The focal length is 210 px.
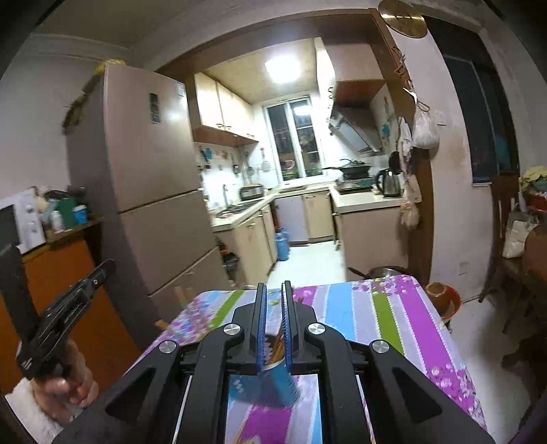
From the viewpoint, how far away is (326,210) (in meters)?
2.729

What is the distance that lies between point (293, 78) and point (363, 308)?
110.19 inches

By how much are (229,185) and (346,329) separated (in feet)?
8.602

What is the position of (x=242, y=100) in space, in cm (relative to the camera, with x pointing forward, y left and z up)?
(254.2, 42.5, 187.2)

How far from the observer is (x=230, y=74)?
5.878 ft

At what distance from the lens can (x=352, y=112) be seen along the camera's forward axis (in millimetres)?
1638

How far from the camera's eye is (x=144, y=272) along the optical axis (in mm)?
711

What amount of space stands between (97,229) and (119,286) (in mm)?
290

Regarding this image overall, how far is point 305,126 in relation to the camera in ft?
9.960

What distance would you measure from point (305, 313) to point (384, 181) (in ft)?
5.133

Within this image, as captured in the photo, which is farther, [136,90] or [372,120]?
[372,120]

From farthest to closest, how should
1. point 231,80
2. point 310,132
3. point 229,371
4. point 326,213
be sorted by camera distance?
point 310,132, point 326,213, point 231,80, point 229,371

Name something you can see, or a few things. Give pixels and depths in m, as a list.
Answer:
- floral-striped table (393, 307): 0.450 m
- blue cylindrical utensil holder (282, 386): 0.260 m

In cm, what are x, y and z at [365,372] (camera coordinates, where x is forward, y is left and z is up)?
(6.2, -3.6, -5.3)

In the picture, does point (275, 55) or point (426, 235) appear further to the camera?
point (275, 55)

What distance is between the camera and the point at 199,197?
1.096 meters

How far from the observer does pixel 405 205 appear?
43.48 inches

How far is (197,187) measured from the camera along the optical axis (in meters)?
1.086
